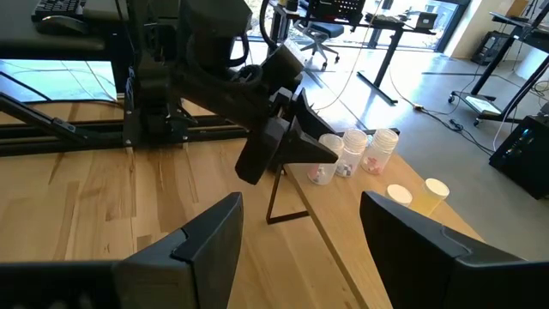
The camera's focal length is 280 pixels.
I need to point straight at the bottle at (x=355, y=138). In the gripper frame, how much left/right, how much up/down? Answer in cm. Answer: right by 8.6 centimetres / down by 5.2 centimetres
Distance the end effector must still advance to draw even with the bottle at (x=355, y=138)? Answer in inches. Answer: about 9.8 inches
